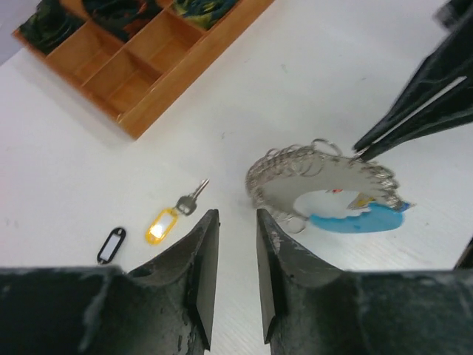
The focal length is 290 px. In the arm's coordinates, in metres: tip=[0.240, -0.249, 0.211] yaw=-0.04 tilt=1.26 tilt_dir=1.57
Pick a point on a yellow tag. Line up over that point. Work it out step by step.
Yellow tag: pixel (166, 220)
Where the gripper would land: (257, 257)
Gap right in the picture ≈ -0.110 m
Gap up in the picture ≈ 0.045 m
Picture right, in the arm's axes = (cos(yaw), sin(yaw)) = (cos(-0.04), sin(-0.04)) = (0.999, -0.040)
Picture up, in the arm's axes = (-sin(yaw), cos(yaw)) = (0.040, 0.999)
Move = gap right × picture right + gap up × picture up = -0.110 × (0.999, -0.040) + 0.045 × (0.040, 0.999) = (-0.108, 0.049) m
Goal = tip + move = (0.240, -0.249) + (-0.108, 0.049) = (0.132, -0.200) m
Length of the move = √((-0.108)² + 0.049²) = 0.119 m
Already lined up (within 0.02 m)? 0.119 ≥ 0.02, so no
